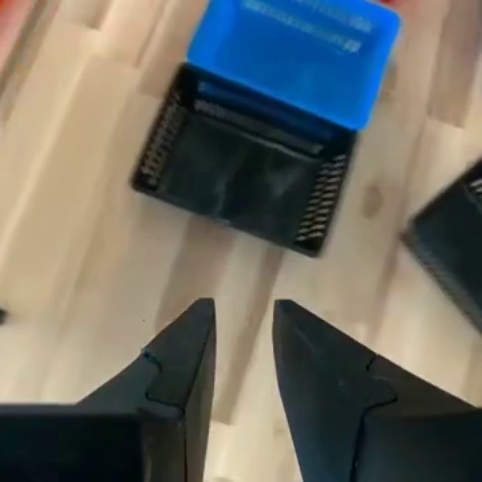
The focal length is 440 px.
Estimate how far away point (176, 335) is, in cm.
8.3
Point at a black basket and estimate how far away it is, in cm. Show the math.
Location: (245, 161)
Edge pixels: (223, 222), (271, 99)
Apparent size = sqrt((271 - 223)^2 + (222 - 99)^2) = 132 px
Actual size: about 11.0 cm
Depth = focal length * actual size / apparent size = 440 * 11.0 / 132 = 36.7 cm
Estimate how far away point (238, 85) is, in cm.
34.5
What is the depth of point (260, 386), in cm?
36.4
